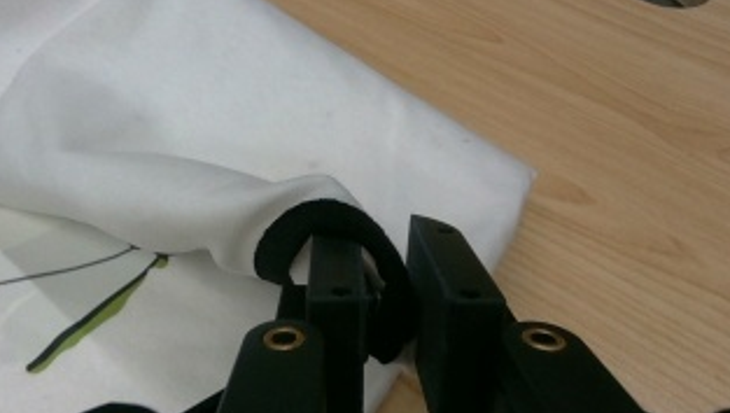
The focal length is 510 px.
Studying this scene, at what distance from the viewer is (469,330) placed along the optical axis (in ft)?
0.248

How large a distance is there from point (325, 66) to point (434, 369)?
4.69 inches

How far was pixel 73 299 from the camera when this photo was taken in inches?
5.71

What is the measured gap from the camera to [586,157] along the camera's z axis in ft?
0.655

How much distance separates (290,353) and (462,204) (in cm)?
9.4

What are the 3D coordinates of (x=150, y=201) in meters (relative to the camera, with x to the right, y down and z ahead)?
(-0.053, -0.001, 0.122)

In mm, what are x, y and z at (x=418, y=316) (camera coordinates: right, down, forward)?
(9, 20, 91)

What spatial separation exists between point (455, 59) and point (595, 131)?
0.217 feet

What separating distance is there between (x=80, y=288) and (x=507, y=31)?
210 mm

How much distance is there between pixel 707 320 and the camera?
16.2 centimetres

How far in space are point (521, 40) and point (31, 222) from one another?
215 millimetres

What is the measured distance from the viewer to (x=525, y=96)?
0.218 meters

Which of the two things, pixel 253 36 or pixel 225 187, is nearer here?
pixel 225 187

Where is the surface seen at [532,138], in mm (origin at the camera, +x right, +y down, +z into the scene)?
(65, -26, 203)

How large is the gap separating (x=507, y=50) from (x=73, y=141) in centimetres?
18.2

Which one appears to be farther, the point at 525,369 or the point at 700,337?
the point at 700,337

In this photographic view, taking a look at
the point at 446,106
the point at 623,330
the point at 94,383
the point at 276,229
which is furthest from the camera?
the point at 446,106

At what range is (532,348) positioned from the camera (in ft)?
0.232

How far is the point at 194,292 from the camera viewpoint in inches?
5.89

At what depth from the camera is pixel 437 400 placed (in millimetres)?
79

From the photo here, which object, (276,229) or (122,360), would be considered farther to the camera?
(122,360)

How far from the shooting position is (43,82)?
6.35 inches

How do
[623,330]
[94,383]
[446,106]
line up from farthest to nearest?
1. [446,106]
2. [623,330]
3. [94,383]
